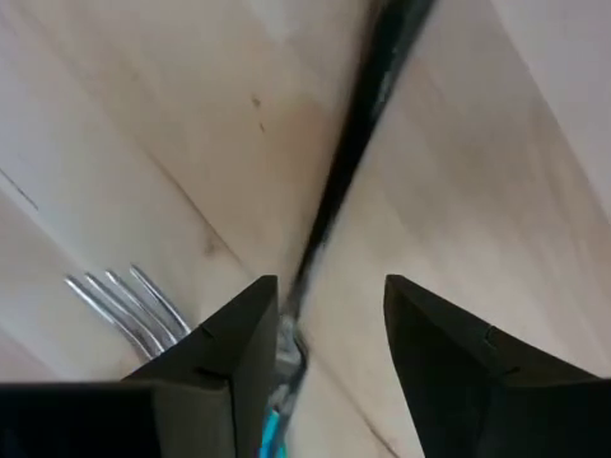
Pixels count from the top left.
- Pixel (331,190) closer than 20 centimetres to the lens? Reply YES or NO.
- YES
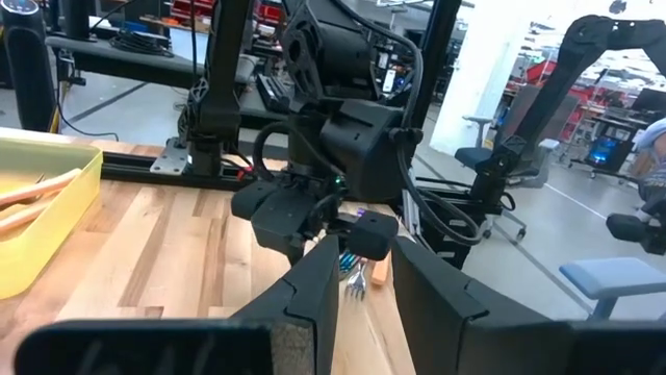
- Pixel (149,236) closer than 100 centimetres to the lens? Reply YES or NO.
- YES
